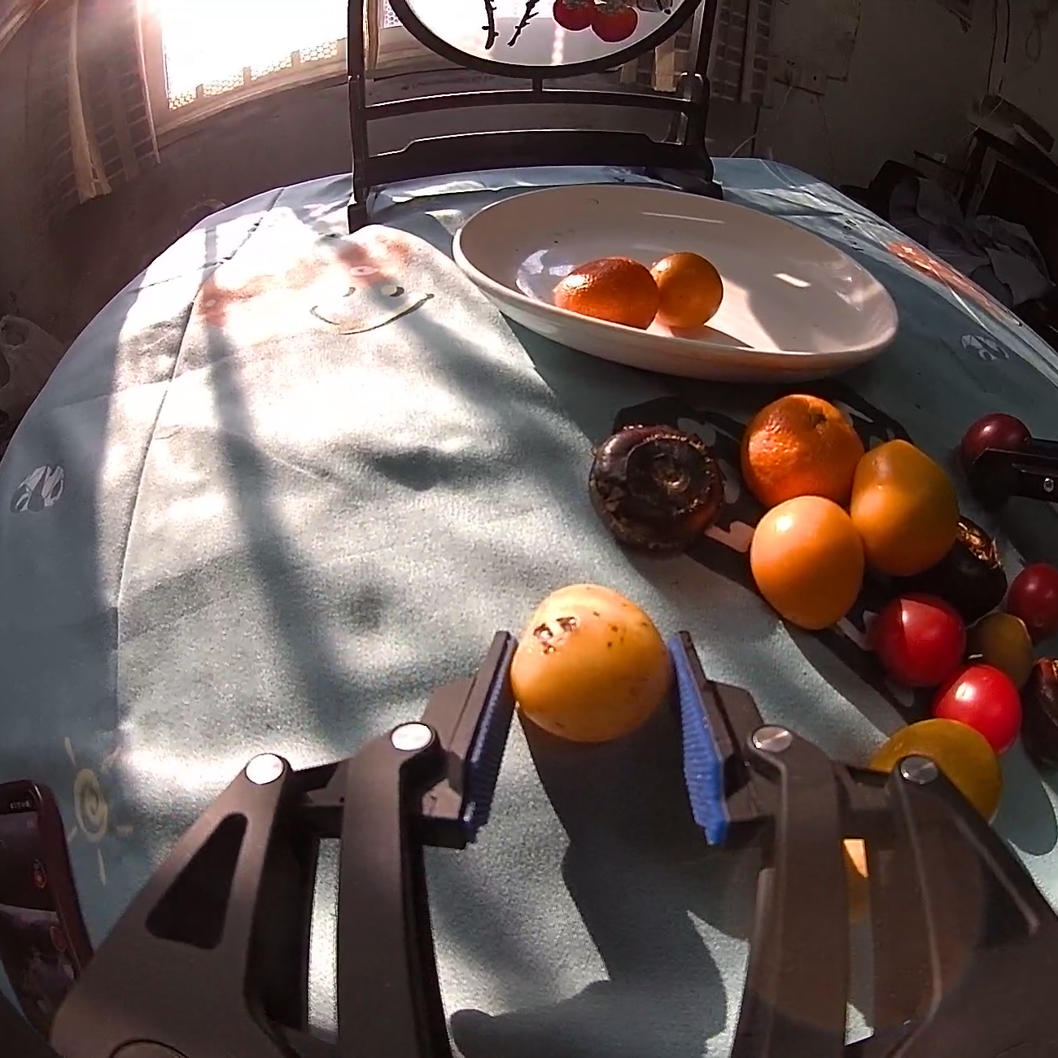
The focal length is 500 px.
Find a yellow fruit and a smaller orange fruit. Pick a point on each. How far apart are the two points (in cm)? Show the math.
Yellow fruit: pixel (592, 666), depth ~ 9.7 cm
Smaller orange fruit: pixel (804, 556), depth ~ 12.8 cm
Difference in the image plane ~ 6.1 cm
Depth difference = 12.8 - 9.7 = 3.1 cm
Distance = sqrt(difference in the image plane**2 + depth difference**2) = sqrt(6.1**2 + 3.1**2) = 6.8 cm
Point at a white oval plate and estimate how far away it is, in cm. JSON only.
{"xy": [804, 310], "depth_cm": 26.8}
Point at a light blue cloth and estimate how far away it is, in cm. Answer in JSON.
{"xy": [280, 494], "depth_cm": 15.6}
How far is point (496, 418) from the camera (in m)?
0.188
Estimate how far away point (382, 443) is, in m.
0.175
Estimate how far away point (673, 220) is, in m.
0.327
